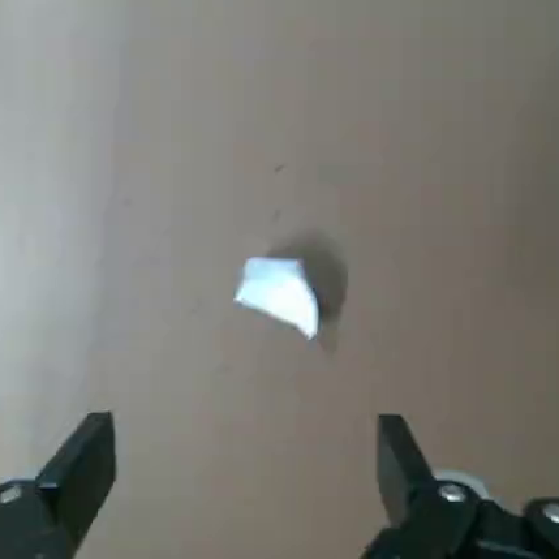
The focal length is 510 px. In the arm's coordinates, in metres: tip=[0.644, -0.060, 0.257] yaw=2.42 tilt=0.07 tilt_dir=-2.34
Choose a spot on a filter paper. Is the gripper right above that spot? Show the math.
Filter paper: pixel (278, 295)
Where the gripper would land: (266, 302)
Offset right in the image ≈ 0.010 m
Offset up in the image ≈ 0.007 m
Image right, in the arm's axes = (cos(yaw), sin(yaw)) = (cos(2.42), sin(2.42)) = (-0.751, 0.661)
Image up, in the arm's axes = (-sin(yaw), cos(yaw)) = (-0.661, -0.751)
Move = offset right × image right + offset up × image up = 0.010 × (-0.751, 0.661) + 0.007 × (-0.661, -0.751) = (-0.012, 0.001) m
Goal = tip + move = (0.644, -0.060) + (-0.012, 0.001) = (0.632, -0.059) m
Distance to move = √((-0.012)² + 0.001²) = 0.012 m
Lined up (within 0.02 m)? 0.012 < 0.02, so yes
